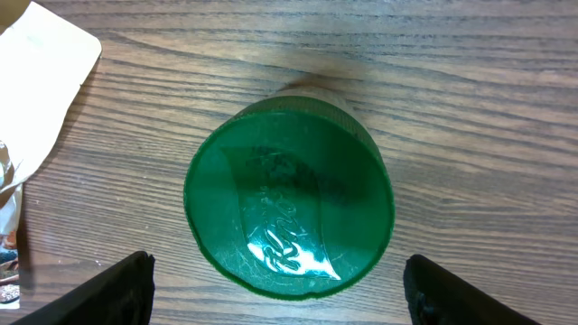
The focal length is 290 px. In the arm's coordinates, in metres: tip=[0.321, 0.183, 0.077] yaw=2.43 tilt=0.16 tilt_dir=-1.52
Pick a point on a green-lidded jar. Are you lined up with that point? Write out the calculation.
Green-lidded jar: pixel (289, 208)
Spot straight below the gripper: (285, 268)
Error right in the picture ≈ 0.001 m
Error up in the picture ≈ 0.022 m
Picture right, in the arm's axes = (cos(yaw), sin(yaw)) = (cos(2.43), sin(2.43)) = (-0.757, 0.653)
Picture up, in the arm's axes = (-sin(yaw), cos(yaw)) = (-0.653, -0.757)
Move = error right * picture right + error up * picture up = 0.001 * (-0.757, 0.653) + 0.022 * (-0.653, -0.757) = (-0.015, -0.016) m
New position = tip + move = (0.321, 0.183) + (-0.015, -0.016) = (0.306, 0.167) m
Distance to move = sqrt((-0.015)^2 + (-0.016)^2) = 0.022 m
Lined up (within 0.02 m)? 0.022 >= 0.02, so no
